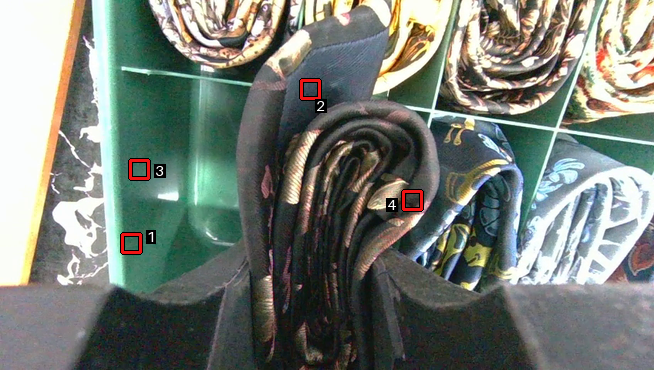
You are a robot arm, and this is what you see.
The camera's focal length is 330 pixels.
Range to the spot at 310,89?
0.089 m
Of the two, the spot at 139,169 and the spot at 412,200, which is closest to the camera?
The spot at 412,200
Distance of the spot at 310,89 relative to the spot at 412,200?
0.042 m
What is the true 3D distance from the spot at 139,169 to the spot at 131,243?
0.031 m
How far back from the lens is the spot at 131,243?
0.139 m
